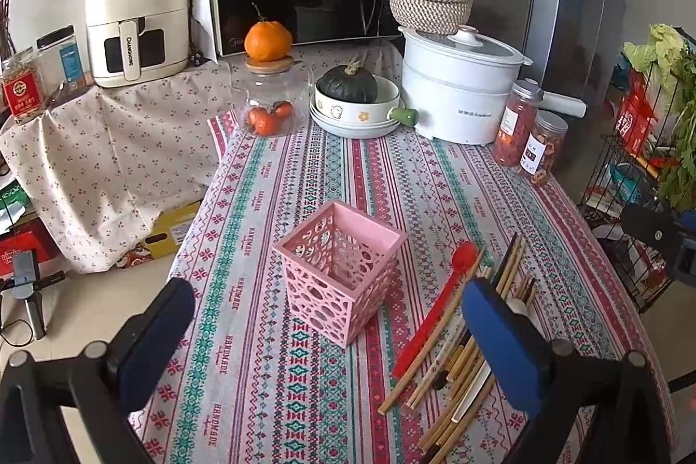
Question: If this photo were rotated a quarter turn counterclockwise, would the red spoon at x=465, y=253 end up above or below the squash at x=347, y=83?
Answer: Above

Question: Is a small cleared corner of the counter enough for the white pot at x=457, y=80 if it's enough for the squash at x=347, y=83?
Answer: No

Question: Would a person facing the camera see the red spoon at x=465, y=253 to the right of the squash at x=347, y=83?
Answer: No

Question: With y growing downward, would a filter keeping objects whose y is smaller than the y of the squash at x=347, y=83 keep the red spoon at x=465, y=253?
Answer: No

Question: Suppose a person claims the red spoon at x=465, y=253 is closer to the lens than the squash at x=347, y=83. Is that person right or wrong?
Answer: Right

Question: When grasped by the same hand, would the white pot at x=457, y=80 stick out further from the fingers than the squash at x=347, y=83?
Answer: Yes

